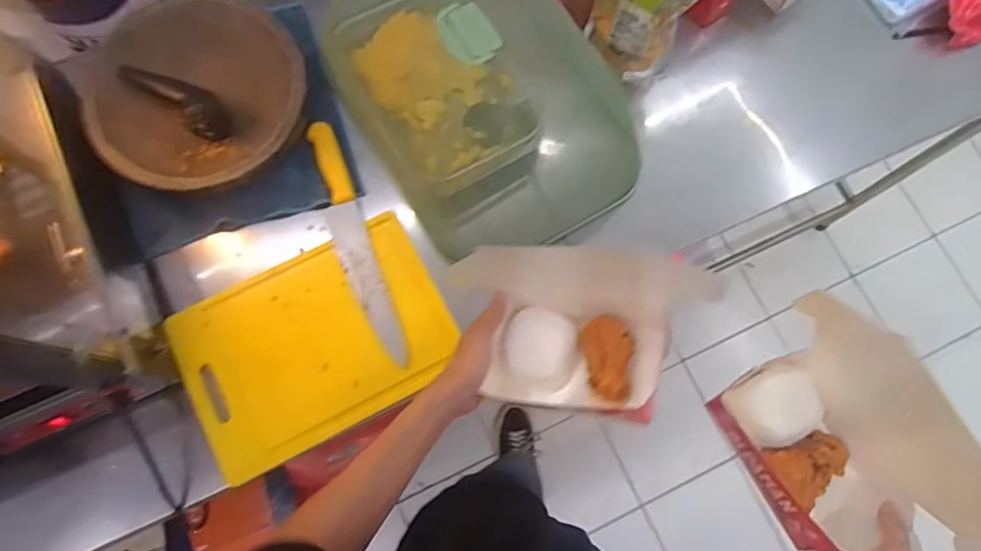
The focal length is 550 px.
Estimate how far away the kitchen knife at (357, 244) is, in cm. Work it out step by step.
Edge pixels: (314, 122), (395, 362)
Physical span across the line of sight: about 35.6 cm
Span in pixels = sqrt((395 - 314)^2 + (362 - 122)^2) = 253 px
Distance from the camera = focal length * physical span / span in pixels = 550 * 35.6 / 253 = 77.4 cm
